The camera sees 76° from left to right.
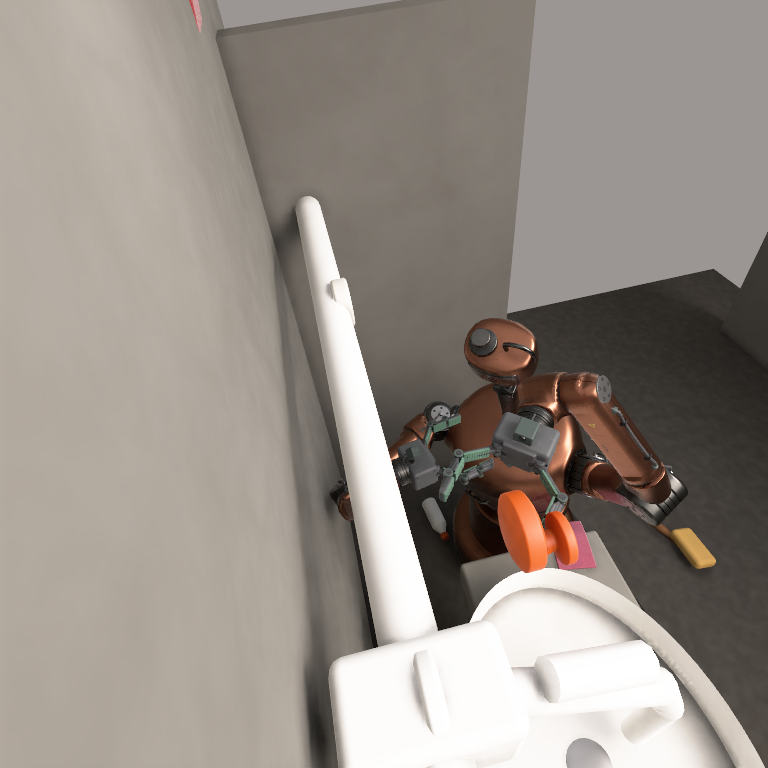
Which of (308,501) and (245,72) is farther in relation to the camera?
(245,72)

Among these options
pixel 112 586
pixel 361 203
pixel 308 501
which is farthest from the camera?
pixel 361 203

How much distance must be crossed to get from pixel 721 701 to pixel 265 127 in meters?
1.765

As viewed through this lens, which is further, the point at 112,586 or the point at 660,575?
the point at 660,575

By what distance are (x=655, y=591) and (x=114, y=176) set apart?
2368mm

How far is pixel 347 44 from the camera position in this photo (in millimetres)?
1232

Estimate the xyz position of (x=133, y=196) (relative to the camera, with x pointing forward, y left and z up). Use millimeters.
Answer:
(357, 183, 137)

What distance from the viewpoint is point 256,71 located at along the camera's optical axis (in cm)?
123.1

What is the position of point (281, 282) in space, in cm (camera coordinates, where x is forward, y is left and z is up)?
(149.9, 31.4, 31.1)

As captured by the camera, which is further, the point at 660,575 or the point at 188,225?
the point at 660,575

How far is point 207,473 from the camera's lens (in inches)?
15.13

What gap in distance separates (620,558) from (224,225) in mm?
2153

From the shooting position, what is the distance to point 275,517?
61.0cm

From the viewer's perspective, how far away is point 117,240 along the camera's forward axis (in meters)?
0.310

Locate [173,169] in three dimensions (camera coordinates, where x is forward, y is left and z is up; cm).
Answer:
(49.1, 21.1, 21.5)

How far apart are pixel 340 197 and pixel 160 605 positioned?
4.630ft

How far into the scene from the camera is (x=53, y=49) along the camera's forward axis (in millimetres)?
279

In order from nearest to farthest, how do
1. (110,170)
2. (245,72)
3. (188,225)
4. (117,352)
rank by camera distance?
(117,352) → (110,170) → (188,225) → (245,72)

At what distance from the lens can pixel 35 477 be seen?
183 mm

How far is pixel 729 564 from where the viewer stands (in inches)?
81.79

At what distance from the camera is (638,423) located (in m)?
2.647

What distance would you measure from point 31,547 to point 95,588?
4.3 cm

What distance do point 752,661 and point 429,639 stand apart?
6.482 feet
